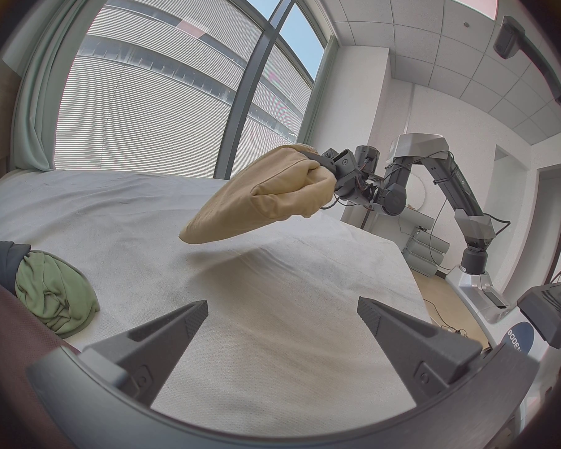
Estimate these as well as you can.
closer to camera: point (x=179, y=168) or point (x=144, y=151)?
=> I'd say point (x=144, y=151).
Depth reading at point (x=400, y=142) (metres)?
=> Looks like 0.277 metres.
In terms of distance from the camera, does point (x=176, y=237) exceed point (x=380, y=107)? (Y/N)
=> N.
What distance is point (x=232, y=108) from the camera at (metres)?
=> I'd estimate 1.235 metres.
Estimate the distance between the camera and point (x=158, y=161). I need it in metres.
=> Its depth is about 0.935 metres.
